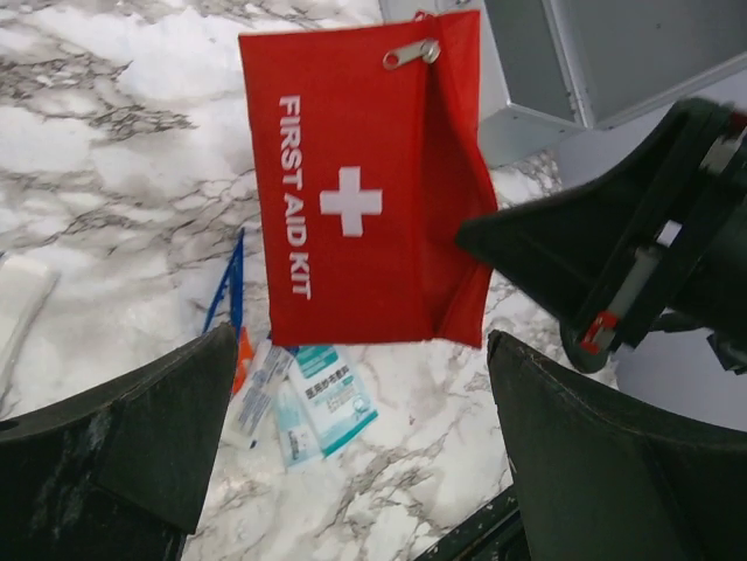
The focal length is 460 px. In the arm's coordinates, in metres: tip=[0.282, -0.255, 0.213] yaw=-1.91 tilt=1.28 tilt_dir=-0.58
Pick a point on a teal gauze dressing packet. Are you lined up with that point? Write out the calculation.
Teal gauze dressing packet: pixel (339, 403)
Going straight down, the gripper lands at: (175, 389)
Error right in the picture ~ 0.122 m
Error up in the picture ~ -0.005 m
Picture right, in the arm's axes = (cos(yaw), sin(yaw)) = (cos(-1.91), sin(-1.91)) = (-0.333, -0.943)
Picture up, in the arm's axes = (-sin(yaw), cos(yaw)) = (0.943, -0.333)
Move = error right * picture right + error up * picture up = 0.122 * (-0.333, -0.943) + (-0.005) * (0.943, -0.333) = (-0.045, -0.113) m
Goal = tip + move = (0.282, -0.255) + (-0.045, -0.113) = (0.237, -0.368) m
Length of the move = sqrt((-0.045)**2 + (-0.113)**2) = 0.122 m
Lined up (within 0.02 m)? 0.122 >= 0.02, so no
